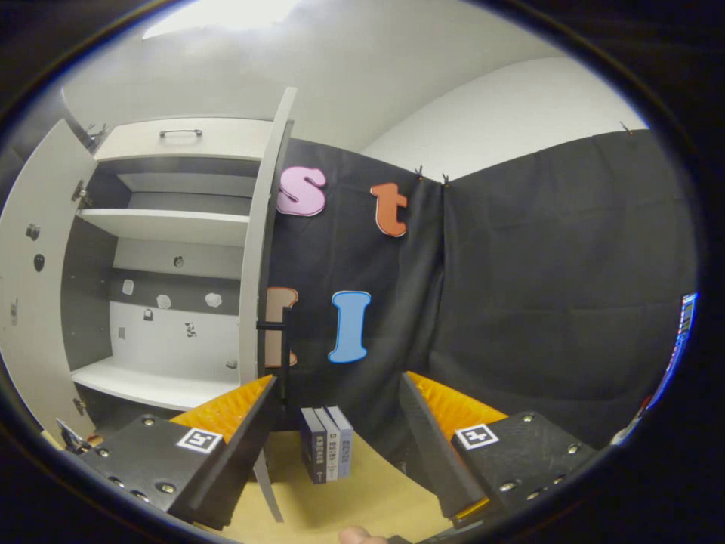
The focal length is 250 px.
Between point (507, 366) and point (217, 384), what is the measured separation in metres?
0.933

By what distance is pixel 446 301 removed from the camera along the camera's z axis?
0.987 metres

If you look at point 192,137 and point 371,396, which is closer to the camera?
point 192,137

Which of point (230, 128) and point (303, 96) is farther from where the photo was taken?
point (303, 96)

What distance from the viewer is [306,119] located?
162.1 cm

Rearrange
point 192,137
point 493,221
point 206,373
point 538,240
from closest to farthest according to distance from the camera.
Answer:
point 192,137 < point 206,373 < point 538,240 < point 493,221

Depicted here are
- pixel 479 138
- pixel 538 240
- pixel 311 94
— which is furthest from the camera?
pixel 311 94

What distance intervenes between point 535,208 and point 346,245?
28.92 inches

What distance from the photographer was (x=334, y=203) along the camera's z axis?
88.8 centimetres

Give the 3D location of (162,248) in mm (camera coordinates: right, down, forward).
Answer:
(-592, -87, 536)

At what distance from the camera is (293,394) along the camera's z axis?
0.781 meters

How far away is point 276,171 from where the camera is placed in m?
0.447

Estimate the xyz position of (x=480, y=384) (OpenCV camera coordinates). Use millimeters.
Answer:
(457, 470, 738)

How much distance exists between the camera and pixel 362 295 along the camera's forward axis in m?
0.915

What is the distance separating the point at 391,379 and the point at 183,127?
48.35 inches

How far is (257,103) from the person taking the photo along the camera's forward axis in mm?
1265

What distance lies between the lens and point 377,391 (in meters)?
0.927

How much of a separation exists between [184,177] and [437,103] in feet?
5.621

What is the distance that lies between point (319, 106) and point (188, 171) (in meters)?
1.600

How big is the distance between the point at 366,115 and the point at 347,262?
5.246ft

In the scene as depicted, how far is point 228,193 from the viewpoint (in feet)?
2.003

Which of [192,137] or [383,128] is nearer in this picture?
[192,137]

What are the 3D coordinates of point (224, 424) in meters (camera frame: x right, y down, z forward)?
(-0.060, 0.079, 0.075)
